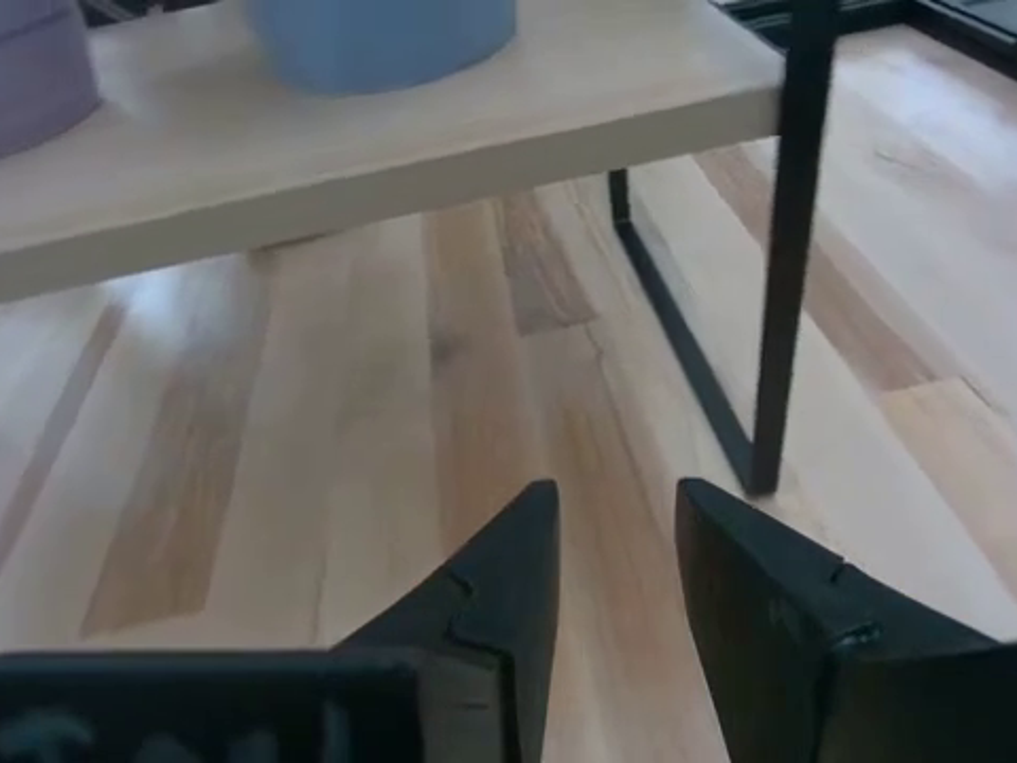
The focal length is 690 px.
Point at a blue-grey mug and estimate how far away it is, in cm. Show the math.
Location: (348, 45)
Endpoints: (265, 46), (501, 46)
Span in the image = 501 − 265 = 236 px
Actual span ≈ 6.3 cm
Distance = focal length × actual span ÷ span in the image = 690 × 6.3 ÷ 236 = 18.4 cm
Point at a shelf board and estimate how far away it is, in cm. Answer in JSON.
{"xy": [217, 166], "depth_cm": 16.3}
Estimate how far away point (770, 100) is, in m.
0.153
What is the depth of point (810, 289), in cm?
32.8
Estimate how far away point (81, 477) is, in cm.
30.4
